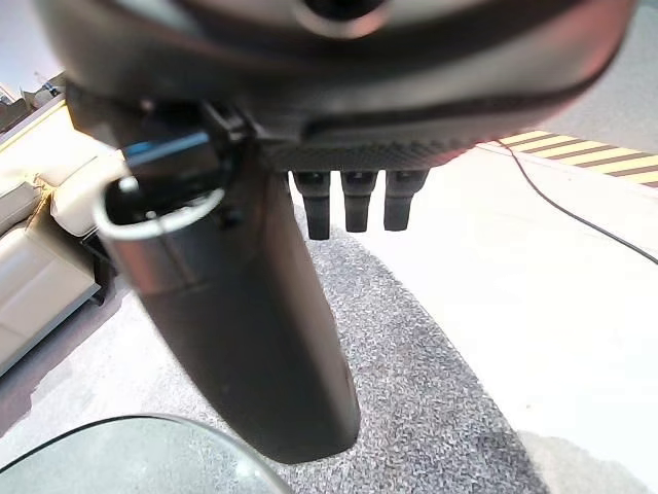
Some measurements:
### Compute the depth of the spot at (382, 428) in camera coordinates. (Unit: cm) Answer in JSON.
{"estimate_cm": 41.9}

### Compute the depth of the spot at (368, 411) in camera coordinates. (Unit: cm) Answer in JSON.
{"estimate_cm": 44.3}

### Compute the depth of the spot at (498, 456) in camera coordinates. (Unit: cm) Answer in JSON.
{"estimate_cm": 34.0}

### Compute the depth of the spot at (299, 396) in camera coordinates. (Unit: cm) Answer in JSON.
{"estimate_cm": 7.1}

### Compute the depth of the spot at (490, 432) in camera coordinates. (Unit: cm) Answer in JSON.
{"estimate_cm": 35.6}

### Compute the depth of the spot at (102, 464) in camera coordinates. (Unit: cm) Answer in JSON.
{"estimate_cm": 14.7}

